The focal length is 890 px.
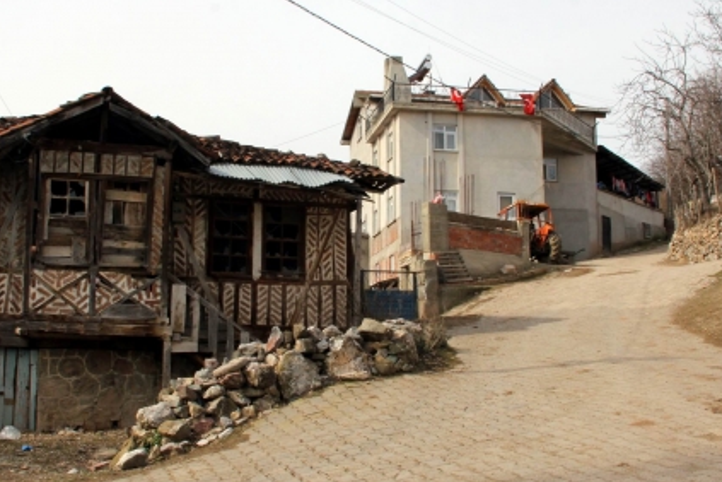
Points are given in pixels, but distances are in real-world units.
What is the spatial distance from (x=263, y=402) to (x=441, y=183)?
24707 millimetres

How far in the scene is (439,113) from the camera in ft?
119

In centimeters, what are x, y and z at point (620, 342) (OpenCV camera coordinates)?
(487, 191, 1687)

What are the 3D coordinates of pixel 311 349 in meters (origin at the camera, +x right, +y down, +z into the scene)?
(-0.74, 1.61, 13.22)

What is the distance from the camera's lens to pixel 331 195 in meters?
17.4

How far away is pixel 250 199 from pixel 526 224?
16.7 m

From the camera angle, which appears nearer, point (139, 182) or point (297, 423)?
point (297, 423)

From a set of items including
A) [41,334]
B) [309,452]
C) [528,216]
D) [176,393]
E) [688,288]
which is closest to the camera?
[309,452]

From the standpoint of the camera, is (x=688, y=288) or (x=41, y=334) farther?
(x=688, y=288)

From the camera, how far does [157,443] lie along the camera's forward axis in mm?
11146

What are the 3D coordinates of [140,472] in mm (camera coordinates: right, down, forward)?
(-2568, 2695, 10319)

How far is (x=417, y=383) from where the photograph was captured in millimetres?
12944

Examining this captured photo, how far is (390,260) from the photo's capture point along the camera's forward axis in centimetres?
3550

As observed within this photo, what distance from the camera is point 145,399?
51.2ft

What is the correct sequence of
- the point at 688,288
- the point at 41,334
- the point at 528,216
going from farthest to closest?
the point at 528,216, the point at 688,288, the point at 41,334

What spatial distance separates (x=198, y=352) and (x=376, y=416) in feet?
17.6

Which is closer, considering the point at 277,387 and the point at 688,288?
the point at 277,387

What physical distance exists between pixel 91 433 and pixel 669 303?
14.0 m

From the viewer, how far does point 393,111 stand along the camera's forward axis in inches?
1415

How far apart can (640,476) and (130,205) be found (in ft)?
33.5

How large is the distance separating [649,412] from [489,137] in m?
27.6

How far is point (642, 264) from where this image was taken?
33186 mm

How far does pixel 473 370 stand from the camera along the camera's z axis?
14.0 metres
